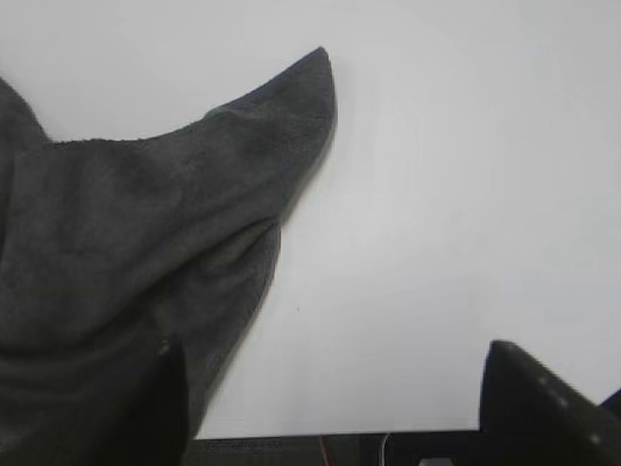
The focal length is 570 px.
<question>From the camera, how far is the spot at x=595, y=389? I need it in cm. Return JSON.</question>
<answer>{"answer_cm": 23.4}</answer>
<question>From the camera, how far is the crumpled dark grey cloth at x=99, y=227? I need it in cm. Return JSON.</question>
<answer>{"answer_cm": 24.1}</answer>
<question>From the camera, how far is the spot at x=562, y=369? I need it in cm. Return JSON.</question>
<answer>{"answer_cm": 23.8}</answer>
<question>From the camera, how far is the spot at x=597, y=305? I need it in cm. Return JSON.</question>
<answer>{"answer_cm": 23.9}</answer>
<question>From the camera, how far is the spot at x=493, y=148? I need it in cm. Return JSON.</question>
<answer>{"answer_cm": 25.2}</answer>
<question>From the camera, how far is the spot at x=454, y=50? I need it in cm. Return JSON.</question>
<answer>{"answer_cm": 26.0}</answer>
